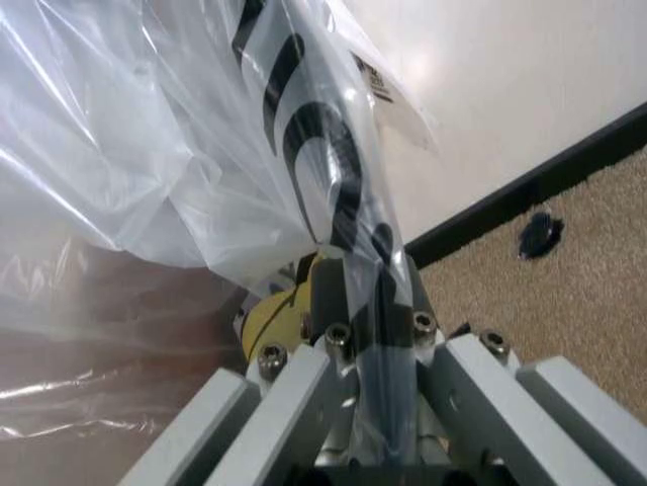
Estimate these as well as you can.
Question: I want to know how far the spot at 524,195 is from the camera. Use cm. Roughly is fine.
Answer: 45 cm.

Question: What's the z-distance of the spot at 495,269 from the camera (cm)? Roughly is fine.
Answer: 46 cm.

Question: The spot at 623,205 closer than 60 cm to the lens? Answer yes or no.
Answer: Yes.

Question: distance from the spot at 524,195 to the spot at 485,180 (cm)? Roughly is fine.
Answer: 6 cm.

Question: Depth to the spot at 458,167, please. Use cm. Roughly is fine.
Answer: 44 cm.

